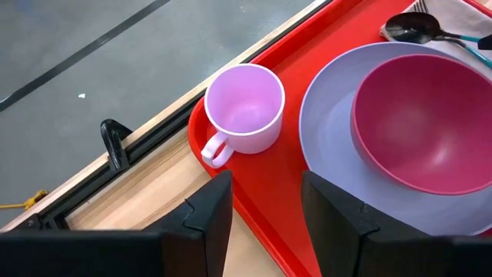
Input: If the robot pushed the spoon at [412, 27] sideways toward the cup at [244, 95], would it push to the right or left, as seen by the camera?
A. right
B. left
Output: B
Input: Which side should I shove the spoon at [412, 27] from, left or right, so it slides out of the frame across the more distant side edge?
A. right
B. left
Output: A
